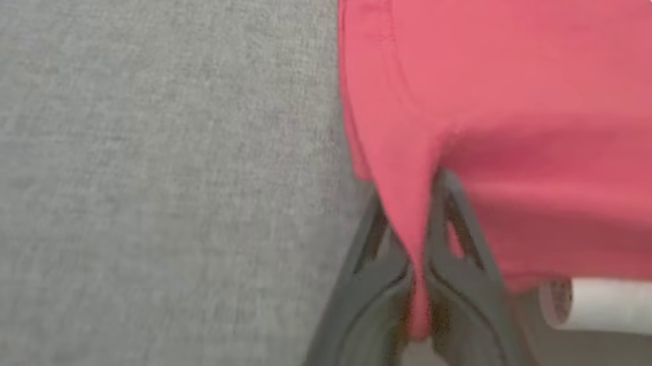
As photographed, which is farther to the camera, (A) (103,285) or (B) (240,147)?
(B) (240,147)

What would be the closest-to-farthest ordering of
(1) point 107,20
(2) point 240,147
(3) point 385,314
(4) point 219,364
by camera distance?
(3) point 385,314 → (4) point 219,364 → (2) point 240,147 → (1) point 107,20

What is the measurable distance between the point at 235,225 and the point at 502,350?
0.10 meters

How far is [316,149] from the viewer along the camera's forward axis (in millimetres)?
166

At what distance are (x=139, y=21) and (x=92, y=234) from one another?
0.08m

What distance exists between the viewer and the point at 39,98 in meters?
0.17

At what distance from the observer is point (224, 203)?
0.504ft

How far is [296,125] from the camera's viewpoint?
0.17 meters

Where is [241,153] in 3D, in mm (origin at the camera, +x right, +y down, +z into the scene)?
(-23, -9, 162)

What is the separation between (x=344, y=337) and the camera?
7.2 cm

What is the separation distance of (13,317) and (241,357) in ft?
0.16

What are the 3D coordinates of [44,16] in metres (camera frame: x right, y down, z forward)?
(-0.087, -0.052, 0.185)

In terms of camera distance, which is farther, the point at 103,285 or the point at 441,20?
the point at 441,20

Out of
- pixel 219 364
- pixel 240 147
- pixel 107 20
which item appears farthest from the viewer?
pixel 107 20

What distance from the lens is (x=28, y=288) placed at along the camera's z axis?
13.8 centimetres

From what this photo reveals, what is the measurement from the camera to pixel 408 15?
194mm

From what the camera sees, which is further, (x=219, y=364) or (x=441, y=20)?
(x=441, y=20)

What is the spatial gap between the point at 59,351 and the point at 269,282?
0.151ft

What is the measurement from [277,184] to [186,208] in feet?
0.08

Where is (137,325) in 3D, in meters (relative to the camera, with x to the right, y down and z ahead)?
(-0.041, 0.032, 0.136)

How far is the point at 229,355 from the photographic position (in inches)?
5.28

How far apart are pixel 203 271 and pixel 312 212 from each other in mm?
31

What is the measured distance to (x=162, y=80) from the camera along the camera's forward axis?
0.17 metres
